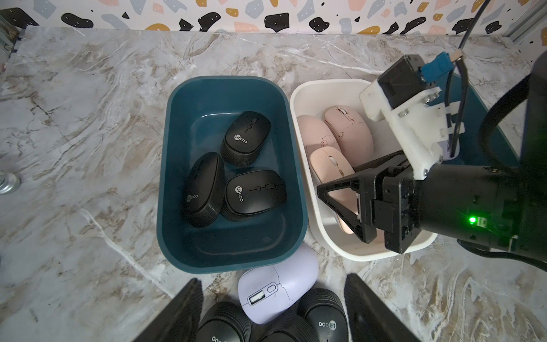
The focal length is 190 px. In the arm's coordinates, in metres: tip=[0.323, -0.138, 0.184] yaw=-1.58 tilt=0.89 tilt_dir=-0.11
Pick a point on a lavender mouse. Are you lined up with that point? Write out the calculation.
Lavender mouse: pixel (278, 291)
Going straight down, the gripper lands at: (255, 275)
Offset right in the picture: about 0.026 m
Offset up in the picture: about -0.015 m
Picture right, in the arm's axes = (cos(yaw), sin(yaw)) = (cos(-1.58), sin(-1.58)) = (-0.009, -1.000)
Picture up, in the arm's axes = (-sin(yaw), cos(yaw)) = (1.000, -0.009)
Move = offset right * picture right + offset up * picture up = 0.026 * (-0.009, -1.000) + (-0.015) * (1.000, -0.009) = (-0.015, -0.026) m
New position = tip + move = (0.323, -0.138) + (-0.015, -0.026) = (0.308, -0.164) m
Distance to move = sqrt((-0.015)^2 + (-0.026)^2) = 0.030 m
Lined up (within 0.02 m)? 0.030 >= 0.02, so no
